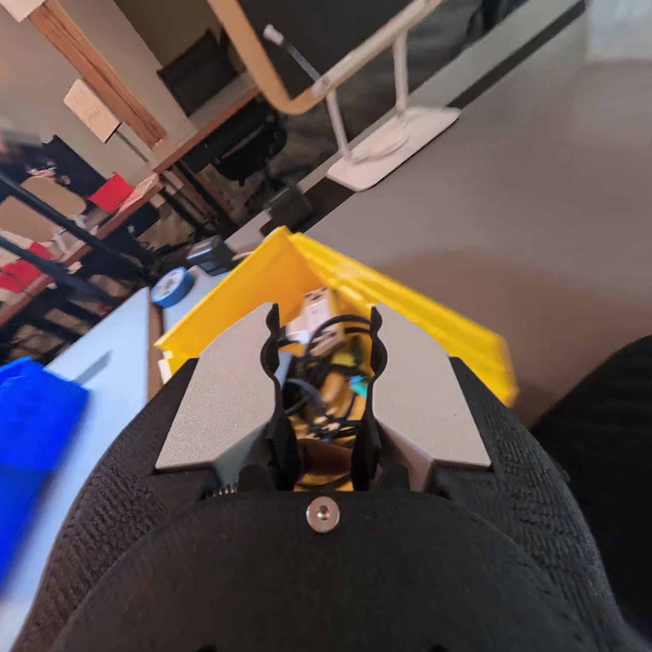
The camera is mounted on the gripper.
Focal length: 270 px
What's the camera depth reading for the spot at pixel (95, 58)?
Approx. 1.74 m
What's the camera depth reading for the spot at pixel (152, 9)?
Approx. 4.45 m
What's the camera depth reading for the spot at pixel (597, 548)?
Approx. 0.16 m
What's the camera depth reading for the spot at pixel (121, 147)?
Approx. 4.53 m
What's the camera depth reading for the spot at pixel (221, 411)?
Approx. 0.07 m
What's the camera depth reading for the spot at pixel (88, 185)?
Approx. 1.94 m
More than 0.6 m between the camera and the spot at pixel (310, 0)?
No
